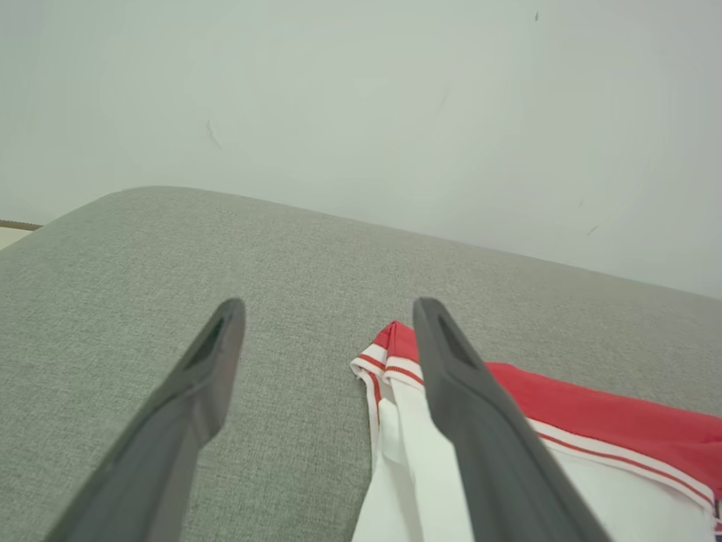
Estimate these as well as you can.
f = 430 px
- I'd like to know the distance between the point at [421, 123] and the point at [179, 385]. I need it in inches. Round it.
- 22 inches.
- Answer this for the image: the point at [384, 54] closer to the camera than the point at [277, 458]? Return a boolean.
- False
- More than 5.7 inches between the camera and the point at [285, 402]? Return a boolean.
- True
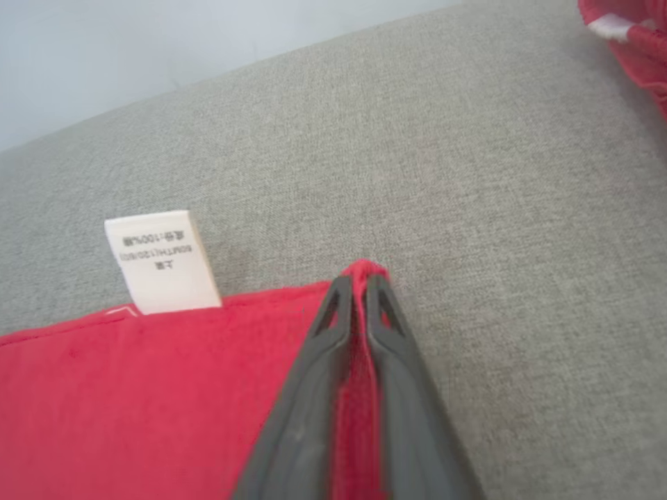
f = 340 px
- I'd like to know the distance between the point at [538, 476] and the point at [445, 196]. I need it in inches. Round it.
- 3 inches.
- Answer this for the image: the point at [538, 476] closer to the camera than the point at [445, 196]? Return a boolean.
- True
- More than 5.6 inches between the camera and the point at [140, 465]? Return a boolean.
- False
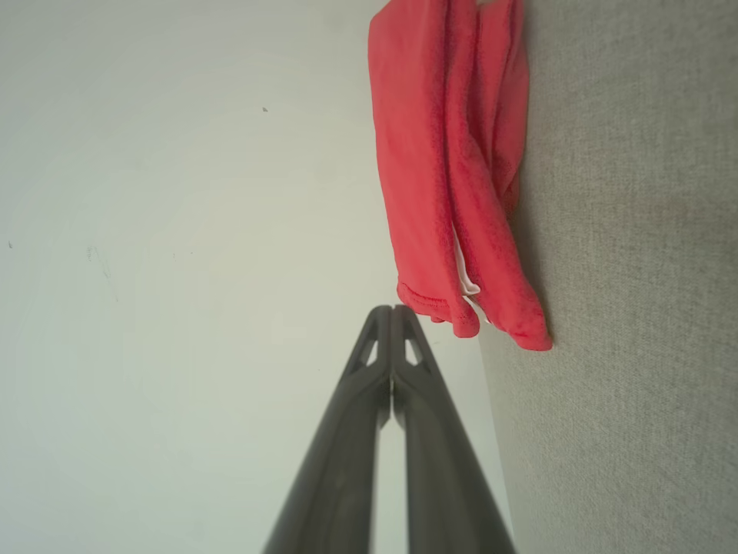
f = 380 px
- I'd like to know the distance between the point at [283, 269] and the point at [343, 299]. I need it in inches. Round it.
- 4 inches.
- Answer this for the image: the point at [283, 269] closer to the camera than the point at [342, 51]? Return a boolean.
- False
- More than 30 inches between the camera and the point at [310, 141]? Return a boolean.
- False
